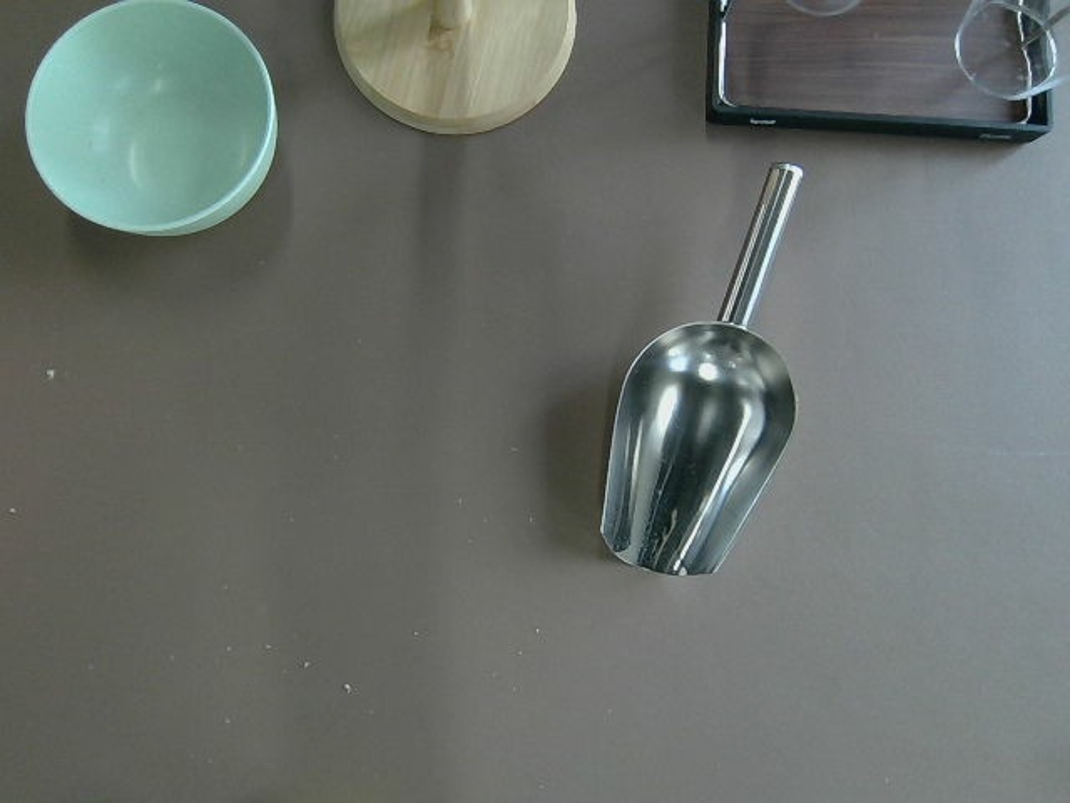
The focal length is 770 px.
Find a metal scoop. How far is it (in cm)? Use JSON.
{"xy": [704, 422], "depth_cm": 44.3}
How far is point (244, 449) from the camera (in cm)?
45.7
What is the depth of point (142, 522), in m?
0.45
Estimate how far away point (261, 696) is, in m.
0.44
